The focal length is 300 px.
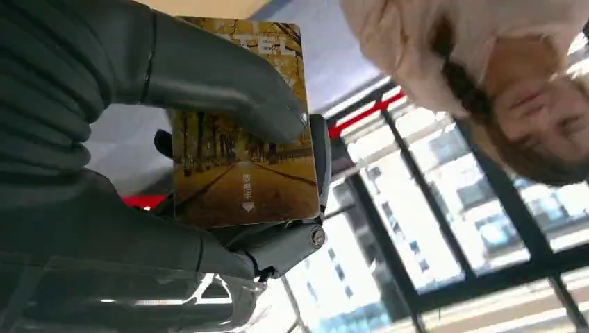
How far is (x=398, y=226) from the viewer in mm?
2880

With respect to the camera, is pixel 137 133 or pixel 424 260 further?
pixel 424 260

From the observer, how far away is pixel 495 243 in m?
2.534

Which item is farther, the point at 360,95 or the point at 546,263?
the point at 360,95

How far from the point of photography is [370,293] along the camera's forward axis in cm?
301.8

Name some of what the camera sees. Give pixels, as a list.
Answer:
- golden card (243, 153)

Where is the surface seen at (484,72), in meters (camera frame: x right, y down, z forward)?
(0.392, -0.200, 0.619)

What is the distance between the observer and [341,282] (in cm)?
313.7

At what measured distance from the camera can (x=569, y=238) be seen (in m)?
2.272

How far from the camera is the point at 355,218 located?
310.6 centimetres

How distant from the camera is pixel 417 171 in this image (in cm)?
289.1

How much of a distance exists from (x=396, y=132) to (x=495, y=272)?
4.871 feet

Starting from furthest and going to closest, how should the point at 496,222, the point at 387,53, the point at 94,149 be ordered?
the point at 496,222
the point at 94,149
the point at 387,53

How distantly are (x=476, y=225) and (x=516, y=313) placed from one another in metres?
0.717

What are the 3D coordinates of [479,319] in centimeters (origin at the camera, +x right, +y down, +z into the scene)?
(150.9, 123.8, 243.8)

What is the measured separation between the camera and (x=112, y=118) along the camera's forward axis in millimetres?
1815

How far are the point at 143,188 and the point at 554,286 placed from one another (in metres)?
3.661

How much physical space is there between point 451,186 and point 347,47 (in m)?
1.575
